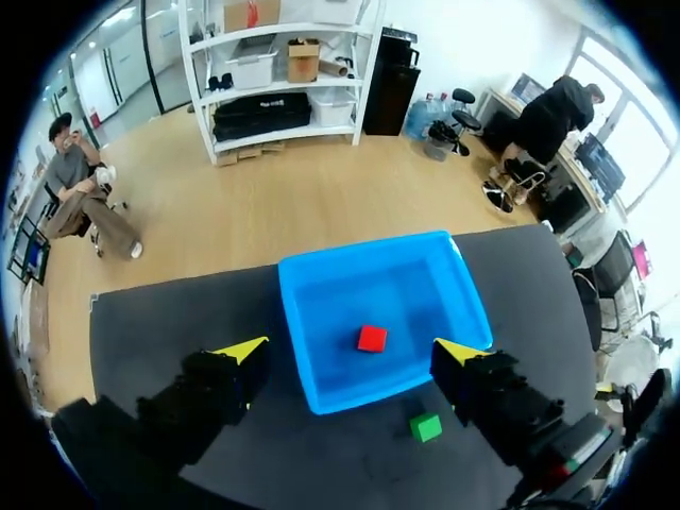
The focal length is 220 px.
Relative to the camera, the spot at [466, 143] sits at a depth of 1.956 meters.
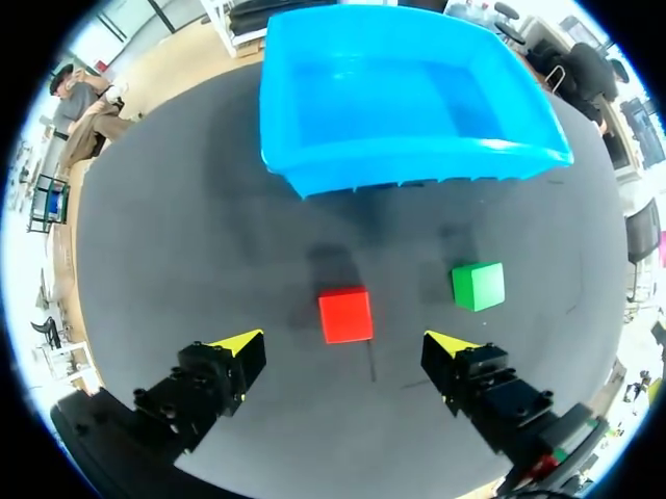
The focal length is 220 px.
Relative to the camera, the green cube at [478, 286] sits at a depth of 0.124 meters.
